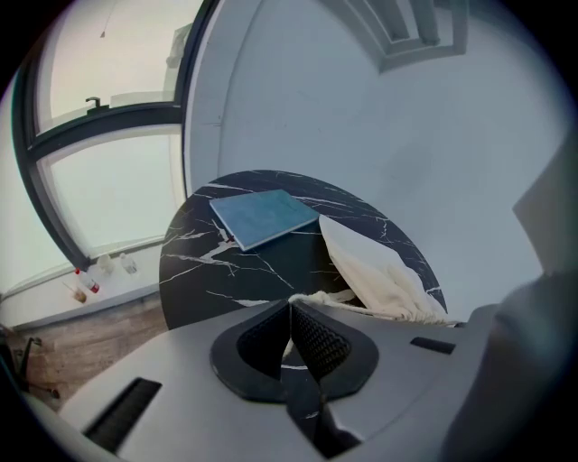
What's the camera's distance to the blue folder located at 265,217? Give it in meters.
0.268 meters
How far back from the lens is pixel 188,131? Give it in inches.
14.0 inches
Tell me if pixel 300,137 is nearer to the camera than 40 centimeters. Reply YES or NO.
NO
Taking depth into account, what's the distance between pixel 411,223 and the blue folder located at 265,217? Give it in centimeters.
94.2 centimeters
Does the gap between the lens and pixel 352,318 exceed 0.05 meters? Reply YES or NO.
YES
